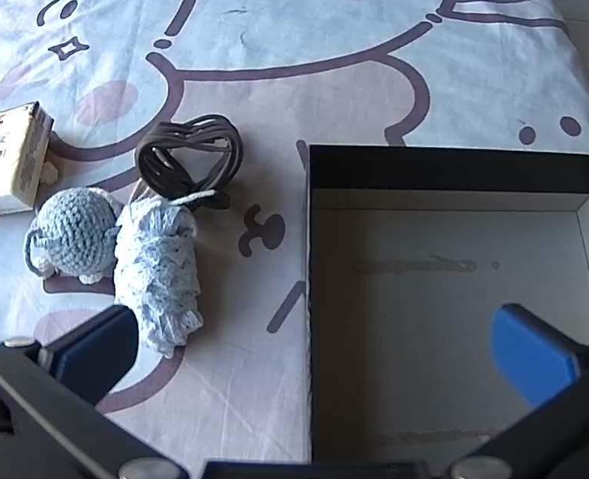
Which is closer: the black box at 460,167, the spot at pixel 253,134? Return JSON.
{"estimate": "black box at 460,167"}
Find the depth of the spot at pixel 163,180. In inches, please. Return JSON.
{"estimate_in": 13}
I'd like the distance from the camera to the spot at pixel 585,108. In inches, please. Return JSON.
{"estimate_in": 17}
